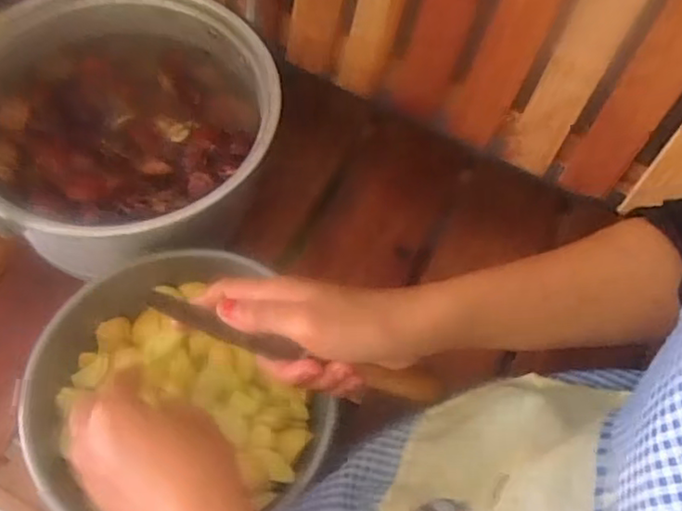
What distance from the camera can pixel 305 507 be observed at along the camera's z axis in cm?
36.9

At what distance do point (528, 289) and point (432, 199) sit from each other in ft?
0.858

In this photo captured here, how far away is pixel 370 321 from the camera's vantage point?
36.0 centimetres

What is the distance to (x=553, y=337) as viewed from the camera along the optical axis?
38.8 centimetres

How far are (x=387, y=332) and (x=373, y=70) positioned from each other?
9.92 inches

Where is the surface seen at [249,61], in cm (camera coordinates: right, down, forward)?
(-7.3, -15.4, 49.9)

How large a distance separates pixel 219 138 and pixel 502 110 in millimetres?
227

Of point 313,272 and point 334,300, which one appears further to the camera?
point 313,272

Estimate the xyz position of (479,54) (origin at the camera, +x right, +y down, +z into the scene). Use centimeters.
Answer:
(10.5, -15.3, 48.4)

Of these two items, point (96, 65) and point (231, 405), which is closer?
point (231, 405)

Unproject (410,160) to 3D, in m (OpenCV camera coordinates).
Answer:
(0.071, -0.097, 0.651)

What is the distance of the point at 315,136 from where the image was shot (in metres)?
0.647

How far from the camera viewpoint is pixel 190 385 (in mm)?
470

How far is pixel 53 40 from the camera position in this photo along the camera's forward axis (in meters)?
0.517

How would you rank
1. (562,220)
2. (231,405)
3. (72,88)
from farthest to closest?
(562,220) → (72,88) → (231,405)

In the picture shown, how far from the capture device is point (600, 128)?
18.86 inches

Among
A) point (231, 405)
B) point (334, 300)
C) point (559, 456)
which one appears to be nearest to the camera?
point (559, 456)

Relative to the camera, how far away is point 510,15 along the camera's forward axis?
0.450 meters

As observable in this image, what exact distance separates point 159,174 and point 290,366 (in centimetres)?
19.3

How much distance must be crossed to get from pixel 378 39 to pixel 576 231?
262mm

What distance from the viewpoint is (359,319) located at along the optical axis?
1.177 ft

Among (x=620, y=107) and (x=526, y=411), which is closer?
(x=526, y=411)

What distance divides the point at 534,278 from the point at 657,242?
0.075m
